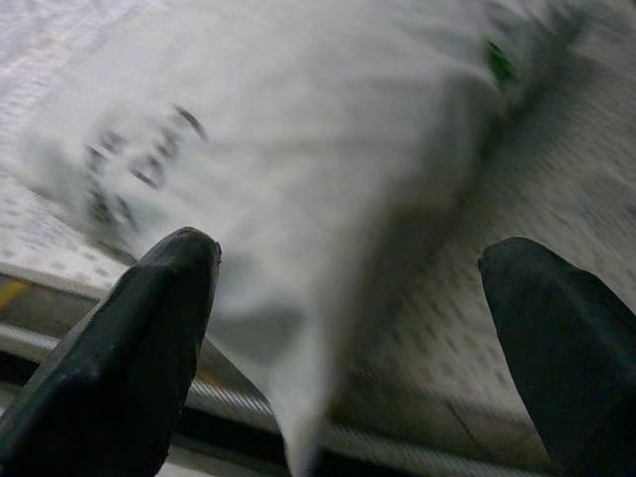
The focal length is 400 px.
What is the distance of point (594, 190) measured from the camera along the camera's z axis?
44.6 cm

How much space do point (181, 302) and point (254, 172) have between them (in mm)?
183

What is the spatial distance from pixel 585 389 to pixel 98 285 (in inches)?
14.91

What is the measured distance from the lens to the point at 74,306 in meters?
0.365

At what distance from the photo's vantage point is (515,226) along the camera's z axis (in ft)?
1.365

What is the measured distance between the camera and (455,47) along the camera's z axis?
32.5cm

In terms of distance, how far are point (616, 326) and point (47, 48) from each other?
0.766 metres

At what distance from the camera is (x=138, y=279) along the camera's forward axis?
2.81 inches

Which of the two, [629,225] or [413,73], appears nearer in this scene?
[413,73]

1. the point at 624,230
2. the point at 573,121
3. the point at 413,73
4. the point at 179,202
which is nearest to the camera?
the point at 179,202

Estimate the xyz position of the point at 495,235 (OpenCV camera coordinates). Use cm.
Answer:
(18.1, 0.1, 41.0)

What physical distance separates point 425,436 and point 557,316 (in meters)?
0.295

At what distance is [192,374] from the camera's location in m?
0.087

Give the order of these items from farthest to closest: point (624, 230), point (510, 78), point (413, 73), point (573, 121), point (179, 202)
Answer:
point (573, 121), point (624, 230), point (510, 78), point (413, 73), point (179, 202)

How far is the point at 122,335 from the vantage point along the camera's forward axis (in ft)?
0.199

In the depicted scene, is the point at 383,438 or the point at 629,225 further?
the point at 629,225

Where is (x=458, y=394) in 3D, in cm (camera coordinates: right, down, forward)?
(11.1, 12.5, 31.5)

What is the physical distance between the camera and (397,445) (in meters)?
0.336

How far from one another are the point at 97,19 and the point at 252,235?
0.637m

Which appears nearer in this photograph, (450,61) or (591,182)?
(450,61)

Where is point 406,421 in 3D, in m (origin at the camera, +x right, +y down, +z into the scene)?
(0.072, 0.150, 0.321)

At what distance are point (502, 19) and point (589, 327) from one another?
0.382 metres

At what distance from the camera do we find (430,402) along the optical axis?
31.5cm
